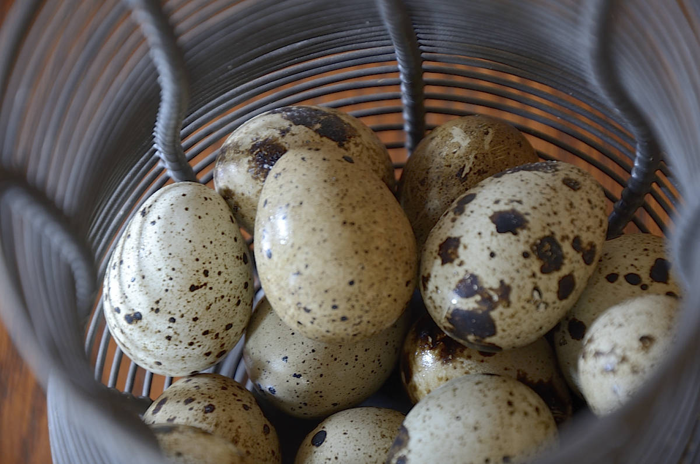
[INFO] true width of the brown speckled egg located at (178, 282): 0.024 meters
